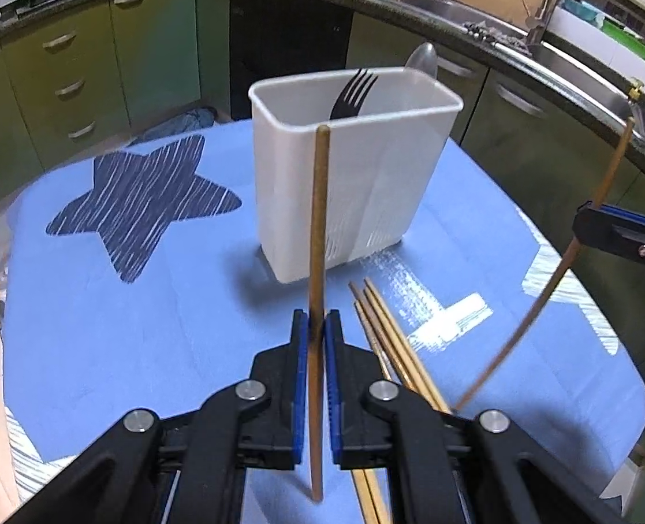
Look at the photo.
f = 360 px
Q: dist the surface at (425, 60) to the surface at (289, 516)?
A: 34.8 centimeters
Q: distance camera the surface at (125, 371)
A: 23.8 centimeters
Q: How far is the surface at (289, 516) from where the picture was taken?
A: 19.5 centimeters
